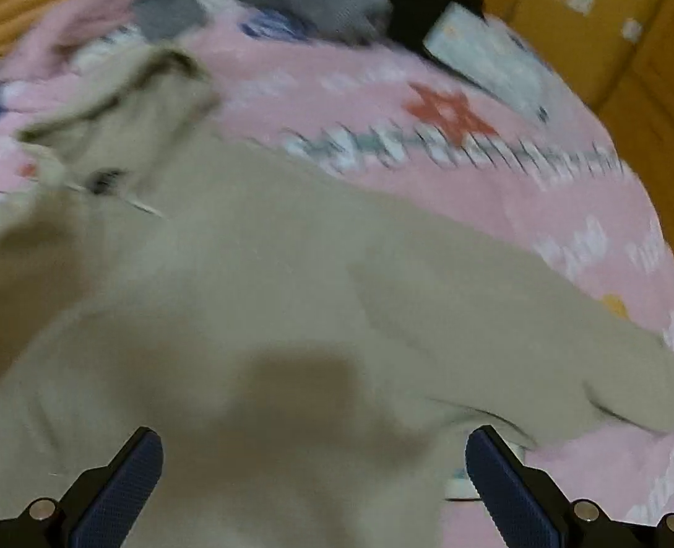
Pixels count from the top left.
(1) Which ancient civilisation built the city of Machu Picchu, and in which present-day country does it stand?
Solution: Machu Picchu was built by the Inca civilisation in what is now Peru.
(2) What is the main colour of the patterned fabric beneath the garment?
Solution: Pink
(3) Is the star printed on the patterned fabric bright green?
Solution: No, it is reddish-orange.
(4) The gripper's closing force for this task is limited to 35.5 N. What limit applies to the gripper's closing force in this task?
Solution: The gripper's closing force is limited to 35.5 N.
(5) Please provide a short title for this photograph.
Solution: Garment Laid Out Before a Gripper
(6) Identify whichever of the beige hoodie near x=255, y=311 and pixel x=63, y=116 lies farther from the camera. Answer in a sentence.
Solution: Of the beige hoodie near x=255, y=311 and pixel x=63, y=116, the more remote from the camera is pixel x=63, y=116.
